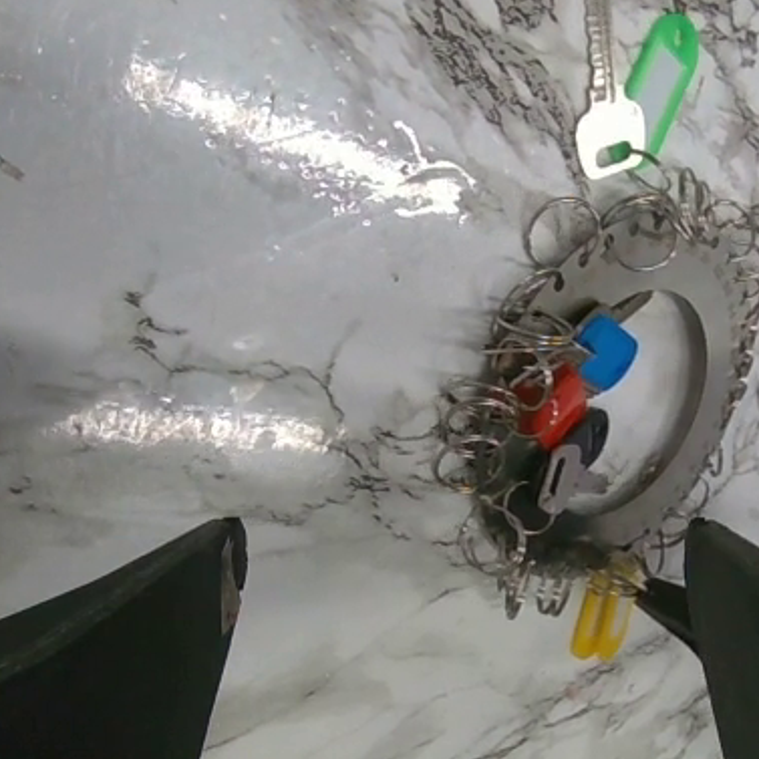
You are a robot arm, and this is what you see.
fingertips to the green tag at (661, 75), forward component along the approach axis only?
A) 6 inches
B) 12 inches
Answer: A
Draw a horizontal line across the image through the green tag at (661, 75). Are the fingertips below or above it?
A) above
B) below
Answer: B
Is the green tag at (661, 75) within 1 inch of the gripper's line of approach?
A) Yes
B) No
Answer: B
